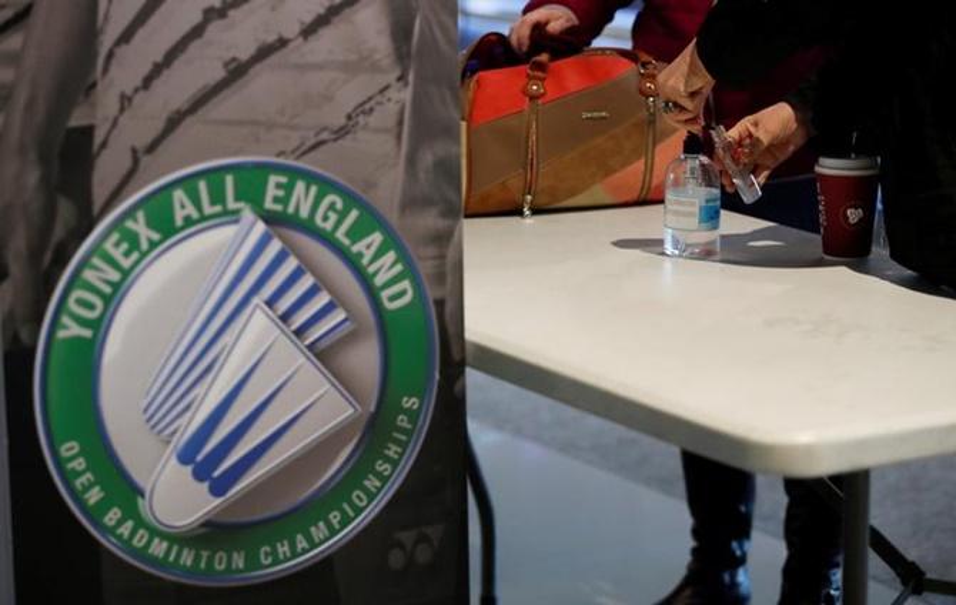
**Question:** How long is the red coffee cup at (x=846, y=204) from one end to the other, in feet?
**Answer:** 0.4

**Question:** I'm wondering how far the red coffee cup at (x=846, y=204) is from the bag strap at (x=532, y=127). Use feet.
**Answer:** 1.9

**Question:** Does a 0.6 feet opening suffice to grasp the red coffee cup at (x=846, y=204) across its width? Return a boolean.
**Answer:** true

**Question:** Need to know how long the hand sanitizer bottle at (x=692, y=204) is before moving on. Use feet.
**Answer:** 0.6

